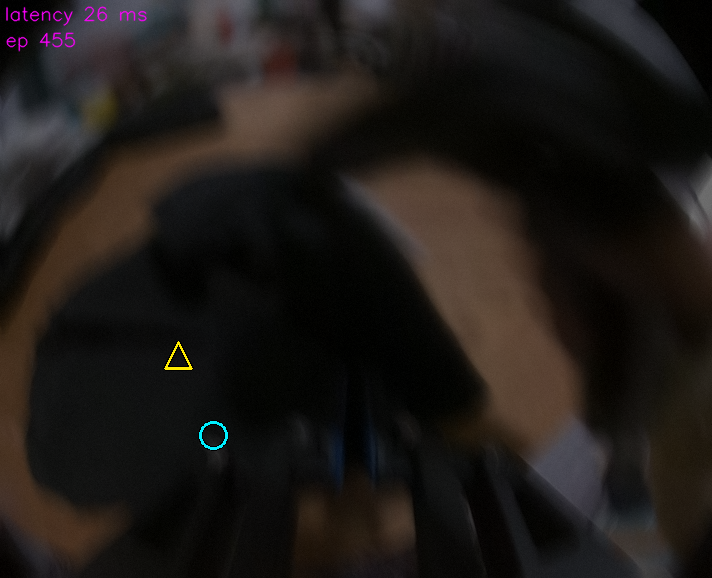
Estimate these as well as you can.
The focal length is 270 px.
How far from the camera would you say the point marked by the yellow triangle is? 0.139 metres
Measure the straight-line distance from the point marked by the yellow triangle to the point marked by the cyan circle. 0.053 metres
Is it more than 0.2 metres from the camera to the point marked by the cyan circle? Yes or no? No
